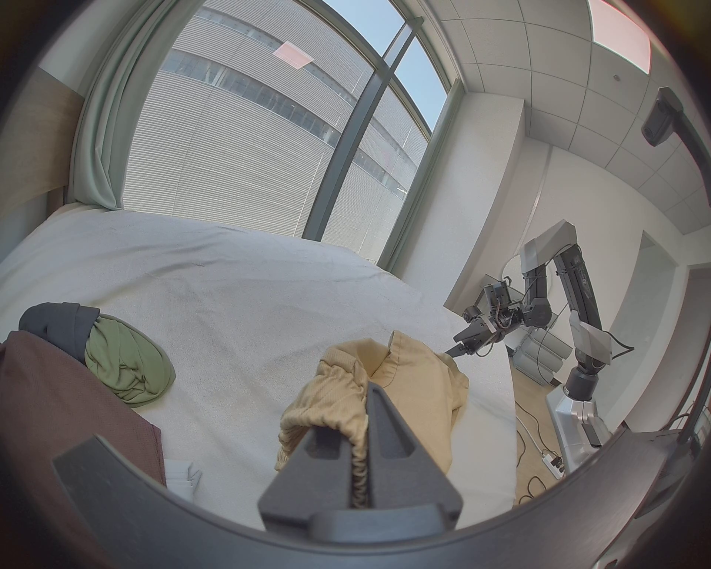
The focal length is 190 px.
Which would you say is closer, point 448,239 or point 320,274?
point 320,274

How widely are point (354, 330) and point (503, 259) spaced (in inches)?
98.45

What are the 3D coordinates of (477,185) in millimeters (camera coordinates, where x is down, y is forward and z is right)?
(-1051, 1684, 1305)

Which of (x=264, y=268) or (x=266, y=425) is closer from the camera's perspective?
(x=266, y=425)

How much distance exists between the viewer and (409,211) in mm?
1965

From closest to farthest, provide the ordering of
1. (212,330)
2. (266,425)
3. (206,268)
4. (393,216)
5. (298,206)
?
(266,425) → (212,330) → (206,268) → (298,206) → (393,216)

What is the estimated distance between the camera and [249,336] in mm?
312

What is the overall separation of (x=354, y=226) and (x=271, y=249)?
3.498 ft

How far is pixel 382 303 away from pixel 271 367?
0.532 m

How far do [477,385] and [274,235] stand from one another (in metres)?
1.241

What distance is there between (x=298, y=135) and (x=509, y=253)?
102.29 inches

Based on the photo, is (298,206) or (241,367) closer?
(241,367)

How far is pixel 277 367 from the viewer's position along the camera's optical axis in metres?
0.280

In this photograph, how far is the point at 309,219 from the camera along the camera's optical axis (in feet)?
4.916

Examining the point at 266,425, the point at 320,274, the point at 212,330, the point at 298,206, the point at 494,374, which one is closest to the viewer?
the point at 266,425

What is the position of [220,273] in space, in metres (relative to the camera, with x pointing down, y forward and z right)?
(-0.030, 0.453, -0.363)

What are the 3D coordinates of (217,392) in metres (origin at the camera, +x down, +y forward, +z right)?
(0.141, 0.196, -0.178)

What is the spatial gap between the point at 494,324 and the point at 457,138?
2433 mm

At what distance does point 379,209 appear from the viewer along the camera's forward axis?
1.872 metres

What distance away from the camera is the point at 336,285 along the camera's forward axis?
0.740m

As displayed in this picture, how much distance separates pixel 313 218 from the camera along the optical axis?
4.842 ft

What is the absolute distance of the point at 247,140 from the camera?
0.869 m

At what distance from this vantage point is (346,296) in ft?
2.206
